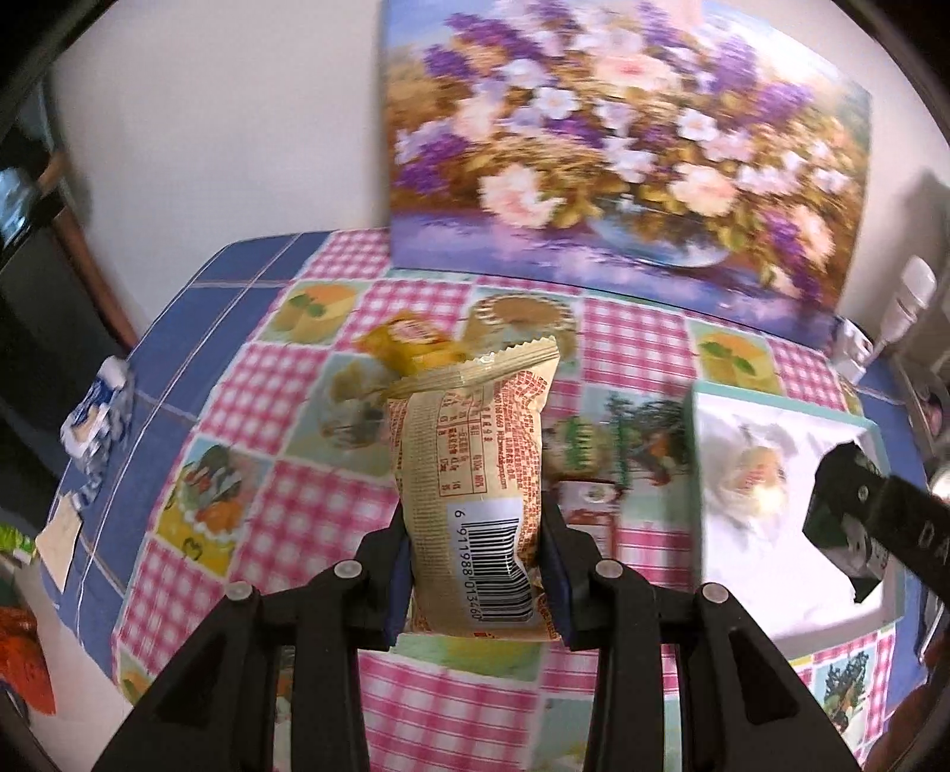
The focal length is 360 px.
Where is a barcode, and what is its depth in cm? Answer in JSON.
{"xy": [498, 571], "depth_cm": 9.0}
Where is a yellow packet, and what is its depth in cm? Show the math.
Location: (409, 351)
Endpoints: (392, 373), (430, 322)
Size in pixels = √((430 − 392)² + (373 − 322)²) = 64 px
Actual size ≈ 5.6 cm
Distance from the camera = focal length × actual size ÷ size in pixels = 360 × 5.6 ÷ 64 = 31.5 cm
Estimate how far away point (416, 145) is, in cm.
32.7
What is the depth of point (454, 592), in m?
0.091
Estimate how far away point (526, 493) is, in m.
0.096
